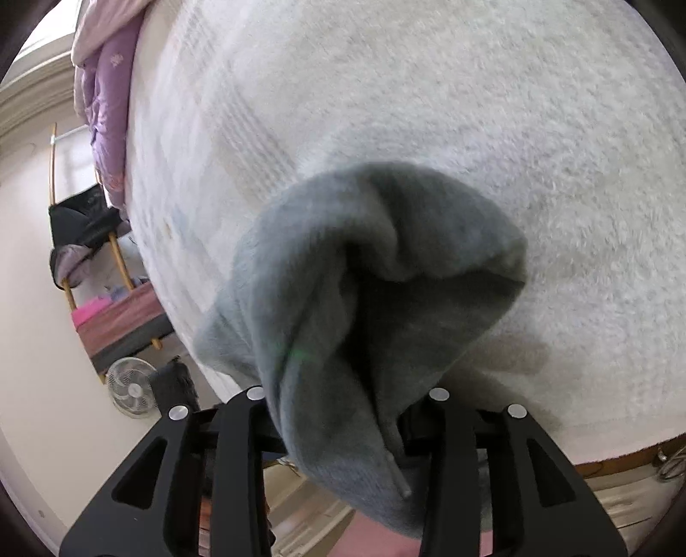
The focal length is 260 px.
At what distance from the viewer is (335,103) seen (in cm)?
13.4

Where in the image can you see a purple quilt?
(108, 99)

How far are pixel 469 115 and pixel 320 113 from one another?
94mm

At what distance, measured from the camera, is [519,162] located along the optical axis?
8.7cm

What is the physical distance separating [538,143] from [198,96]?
35.1 centimetres

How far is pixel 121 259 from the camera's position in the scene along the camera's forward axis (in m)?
1.17

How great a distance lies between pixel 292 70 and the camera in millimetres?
141

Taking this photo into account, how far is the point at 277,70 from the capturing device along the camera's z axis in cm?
14.9

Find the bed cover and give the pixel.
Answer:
[496, 123]

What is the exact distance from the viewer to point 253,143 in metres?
0.20

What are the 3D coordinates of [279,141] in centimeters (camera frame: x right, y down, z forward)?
(-4.9, -10.9, 18.0)

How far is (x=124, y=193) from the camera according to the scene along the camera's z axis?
0.71m

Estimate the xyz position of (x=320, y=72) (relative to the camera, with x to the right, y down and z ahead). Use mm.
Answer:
(-14, -133, 129)

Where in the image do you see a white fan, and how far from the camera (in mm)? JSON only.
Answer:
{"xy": [130, 387], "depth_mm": 1025}

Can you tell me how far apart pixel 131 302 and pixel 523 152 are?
5.450 ft

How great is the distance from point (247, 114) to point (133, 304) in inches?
58.31

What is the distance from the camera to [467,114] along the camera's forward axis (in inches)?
3.62

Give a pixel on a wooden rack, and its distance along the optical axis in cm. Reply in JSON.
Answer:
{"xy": [120, 261], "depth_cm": 115.6}
